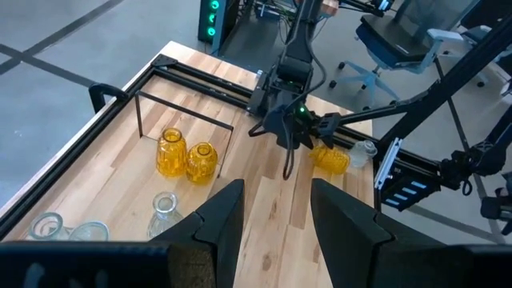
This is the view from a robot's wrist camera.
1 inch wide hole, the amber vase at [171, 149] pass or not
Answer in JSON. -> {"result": false}
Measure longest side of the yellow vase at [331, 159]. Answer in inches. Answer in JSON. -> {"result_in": 4.1}
